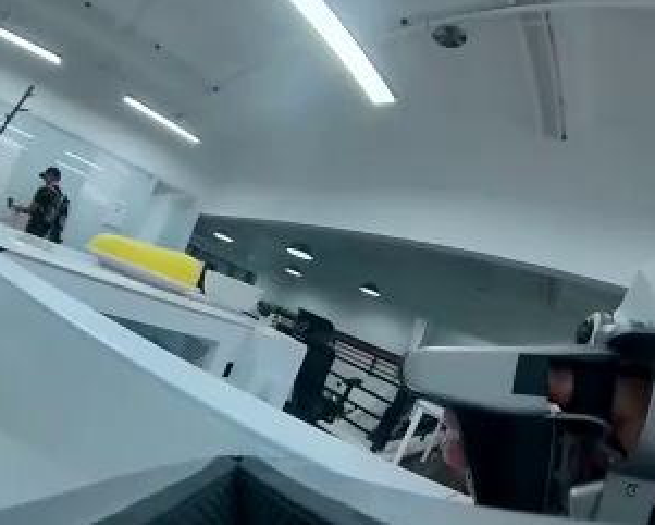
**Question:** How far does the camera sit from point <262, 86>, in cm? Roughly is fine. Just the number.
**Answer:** 427

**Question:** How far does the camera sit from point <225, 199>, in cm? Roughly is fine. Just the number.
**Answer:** 527

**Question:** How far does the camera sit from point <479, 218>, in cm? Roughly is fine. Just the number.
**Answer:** 322

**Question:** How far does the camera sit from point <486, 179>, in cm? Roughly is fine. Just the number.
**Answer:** 328

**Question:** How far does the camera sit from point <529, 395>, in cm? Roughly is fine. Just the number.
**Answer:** 14

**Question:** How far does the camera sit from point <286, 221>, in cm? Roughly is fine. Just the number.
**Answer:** 445

